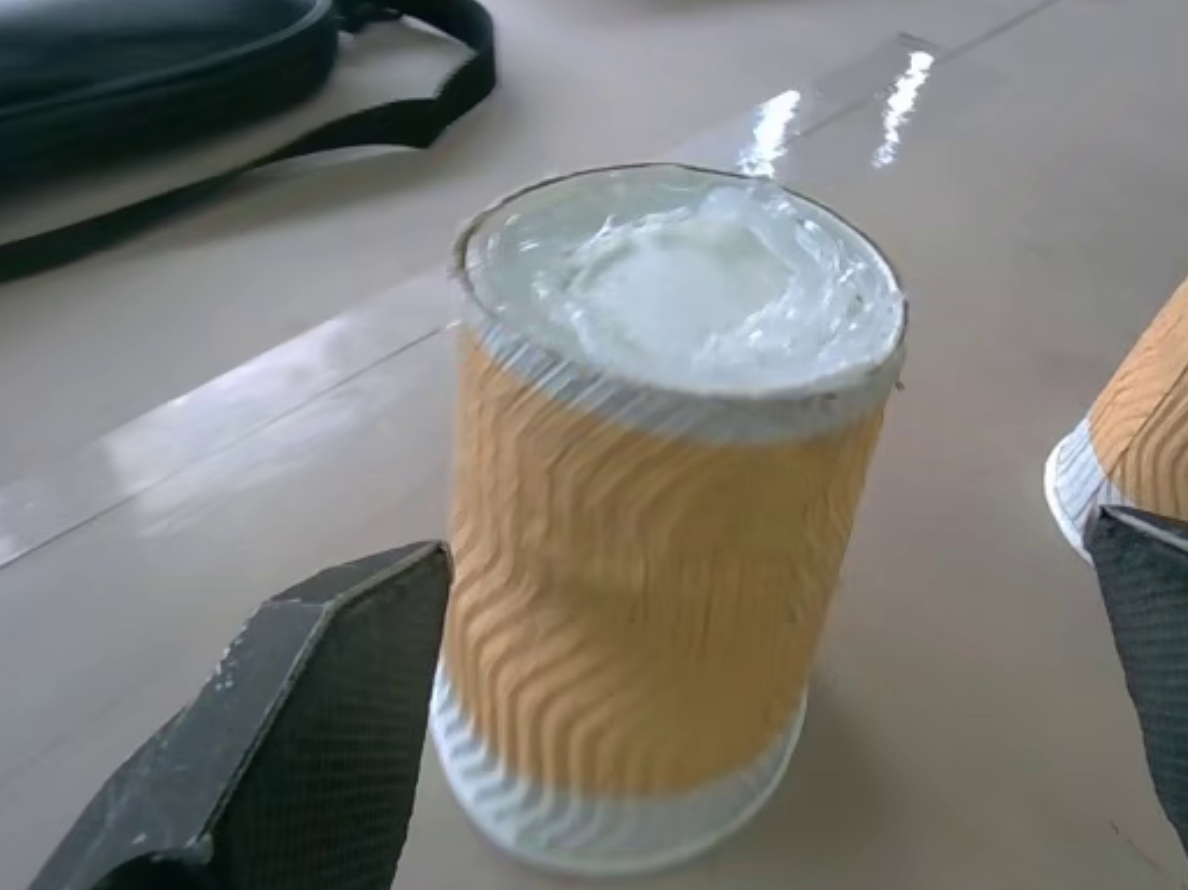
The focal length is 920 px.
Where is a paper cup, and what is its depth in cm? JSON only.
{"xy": [649, 540], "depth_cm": 11.5}
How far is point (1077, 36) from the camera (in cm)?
47.8
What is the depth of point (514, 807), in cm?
14.2
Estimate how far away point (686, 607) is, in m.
0.121
